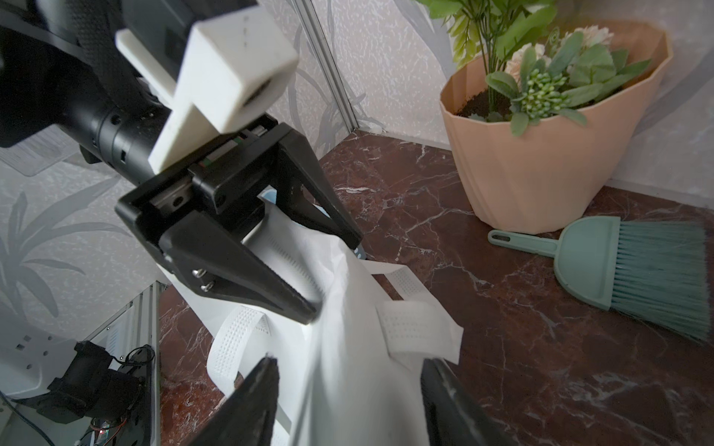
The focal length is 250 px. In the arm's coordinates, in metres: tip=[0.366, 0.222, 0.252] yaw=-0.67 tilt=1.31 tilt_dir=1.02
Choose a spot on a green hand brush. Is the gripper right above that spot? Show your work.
Green hand brush: at (630, 267)
Spot straight below the gripper: below the image
Error right in the image ≈ 0.238 m
Error up in the image ≈ 0.141 m
Image right, in the arm's axes = (cos(yaw), sin(yaw)) = (cos(-0.67), sin(-0.67)) = (0.784, -0.621)
Image up, in the arm's axes = (-sin(yaw), cos(yaw)) = (0.621, 0.784)
Move = error right · image right + error up · image up = 0.238 · (0.784, -0.621) + 0.141 · (0.621, 0.784) = (0.274, -0.037) m
New position = tip + move = (0.366, 0.222) + (0.274, -0.037) = (0.640, 0.185) m
Distance to move = √(0.274² + (-0.037)²) = 0.276 m
Lined up (within 0.02 m)? 0.276 ≥ 0.02, so no
